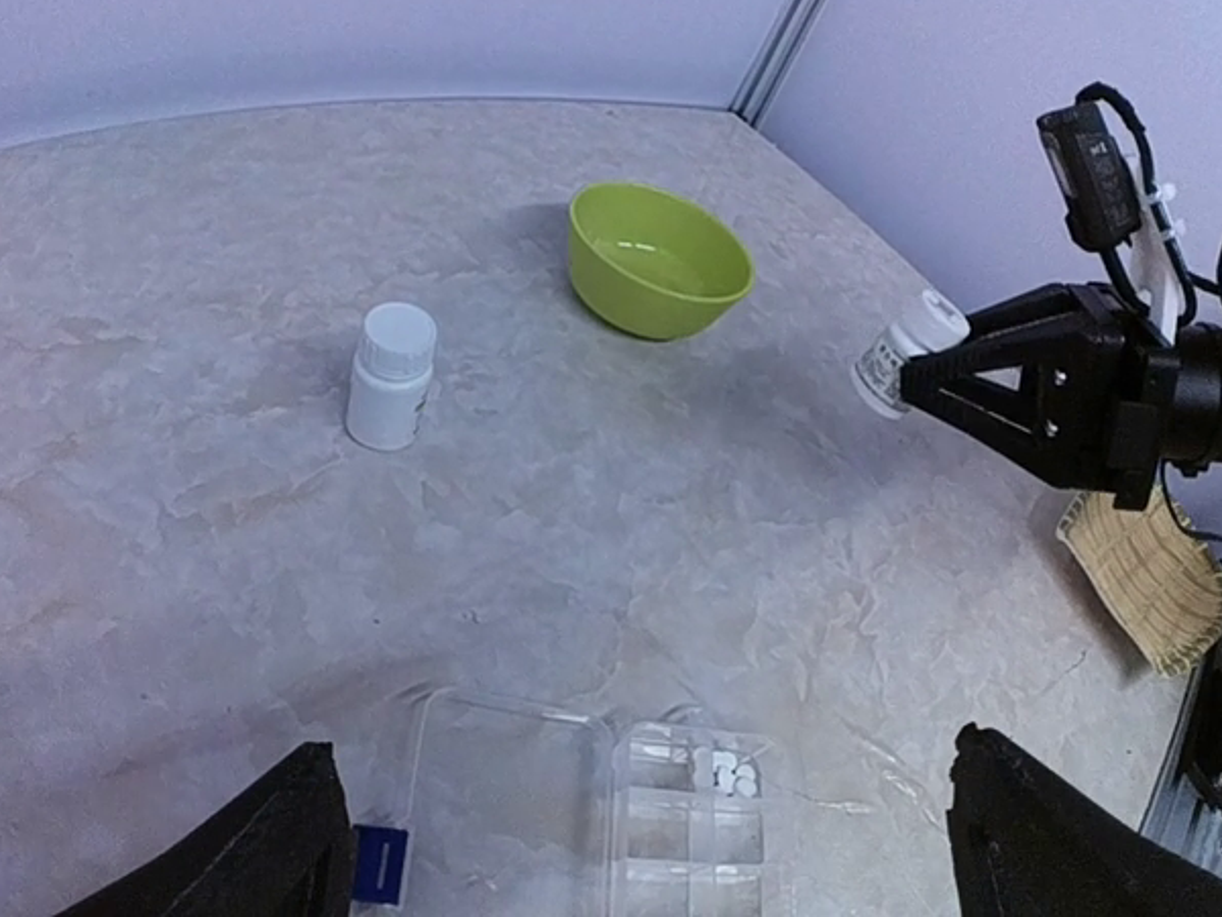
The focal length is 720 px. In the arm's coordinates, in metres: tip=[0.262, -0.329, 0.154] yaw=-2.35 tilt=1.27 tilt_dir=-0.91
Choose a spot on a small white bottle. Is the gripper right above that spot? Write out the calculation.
Small white bottle: pixel (897, 353)
Spot straight below the gripper: (475, 898)
Error right in the picture ≈ 0.120 m
Error up in the picture ≈ 0.182 m
Picture right, in the arm's axes = (cos(yaw), sin(yaw)) = (cos(-2.35), sin(-2.35)) = (-0.703, -0.711)
Picture up, in the arm's axes = (-sin(yaw), cos(yaw)) = (0.711, -0.703)
Move = error right × picture right + error up × picture up = 0.120 × (-0.703, -0.711) + 0.182 × (0.711, -0.703) = (0.045, -0.213) m
New position = tip + move = (0.262, -0.329) + (0.045, -0.213) = (0.307, -0.542) m
Distance to move = √(0.045² + (-0.213)²) = 0.218 m
Lined up (within 0.02 m)? 0.218 ≥ 0.02, so no
